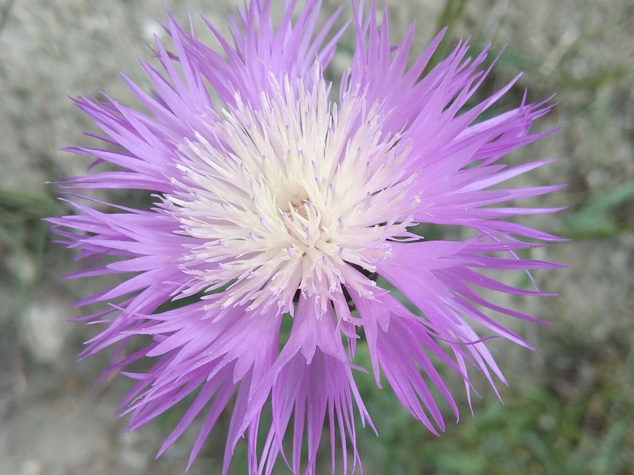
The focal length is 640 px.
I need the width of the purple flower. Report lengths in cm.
5.3

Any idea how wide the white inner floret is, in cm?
2.4

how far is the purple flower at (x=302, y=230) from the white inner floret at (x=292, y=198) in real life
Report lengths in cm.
0.7

